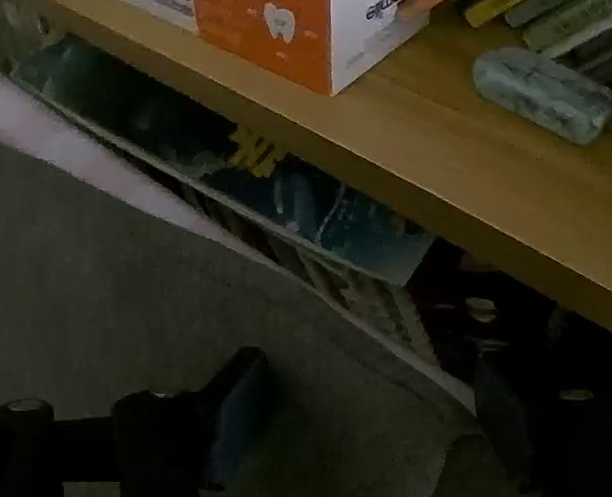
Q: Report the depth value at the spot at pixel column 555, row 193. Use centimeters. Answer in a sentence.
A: From the lens, the spot at pixel column 555, row 193 is about 15.6cm away.
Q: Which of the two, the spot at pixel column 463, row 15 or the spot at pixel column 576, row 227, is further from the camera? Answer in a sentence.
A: As for the spot at pixel column 463, row 15 and the spot at pixel column 576, row 227, the farther away is the spot at pixel column 463, row 15.
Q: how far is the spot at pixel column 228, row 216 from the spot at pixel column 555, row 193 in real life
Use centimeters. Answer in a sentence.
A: Measured point to point, the spot at pixel column 555, row 193 and the spot at pixel column 228, row 216 are 16.9cm apart.
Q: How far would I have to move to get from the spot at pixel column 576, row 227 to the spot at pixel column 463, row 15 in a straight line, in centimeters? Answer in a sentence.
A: In the real scene, the spot at pixel column 576, row 227 and the spot at pixel column 463, row 15 are separated by 8.9cm, point to point.
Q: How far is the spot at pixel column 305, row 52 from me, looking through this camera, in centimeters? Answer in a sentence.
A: Along the camera's viewing axis, the spot at pixel column 305, row 52 is 17.7cm out.
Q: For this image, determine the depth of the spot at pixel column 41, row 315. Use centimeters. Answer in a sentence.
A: The distance from the camera to the spot at pixel column 41, row 315 is 17.6cm.
